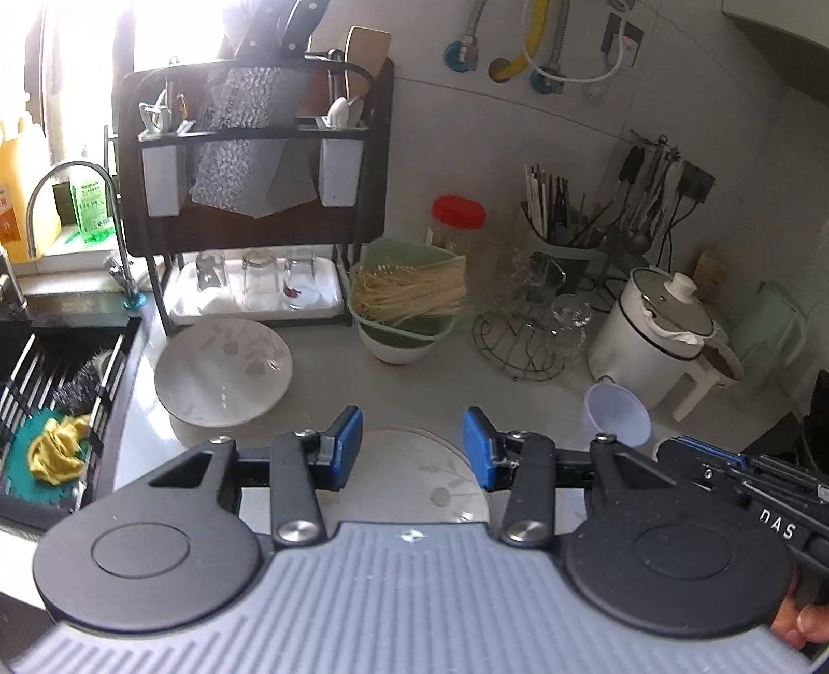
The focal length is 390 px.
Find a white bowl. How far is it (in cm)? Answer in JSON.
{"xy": [389, 354], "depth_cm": 50.9}
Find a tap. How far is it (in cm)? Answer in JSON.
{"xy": [133, 300], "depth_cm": 52.8}
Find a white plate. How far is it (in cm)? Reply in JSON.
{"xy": [226, 370], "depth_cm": 47.9}
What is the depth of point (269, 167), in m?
0.41
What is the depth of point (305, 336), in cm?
56.4
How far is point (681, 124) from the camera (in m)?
0.66
